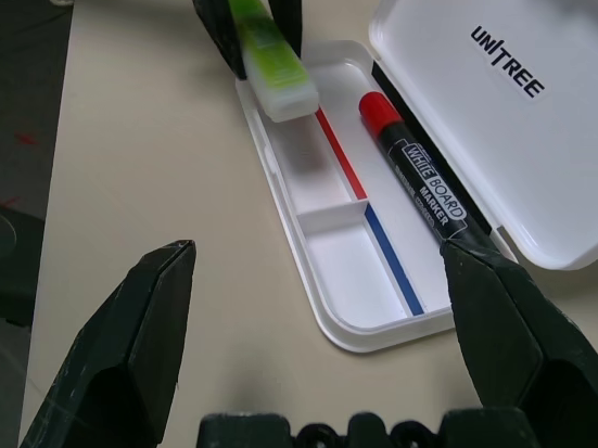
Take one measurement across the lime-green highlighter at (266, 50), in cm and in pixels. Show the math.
Actual size ~ 2.3 cm
Endpoints: (243, 62), (285, 41)
Size in the image = sqrt((285 - 243)**2 + (62 - 41)**2) = 47 px
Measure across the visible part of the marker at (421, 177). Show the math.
Actual size ~ 1.7 cm
Endpoints: (406, 189), (435, 168)
Size in the image = sqrt((435 - 406)**2 + (189 - 168)**2) = 36 px
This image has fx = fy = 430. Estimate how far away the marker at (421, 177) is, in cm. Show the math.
Depth = focal length * actual size / size in the image = 430 * 1.7 / 36 = 20.3 cm
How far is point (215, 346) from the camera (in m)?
0.166
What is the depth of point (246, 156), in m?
0.230
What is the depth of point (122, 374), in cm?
7.5
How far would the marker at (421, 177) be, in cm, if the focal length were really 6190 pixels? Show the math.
Depth = focal length * actual size / size in the image = 6190 * 1.7 / 36 = 292.3 cm
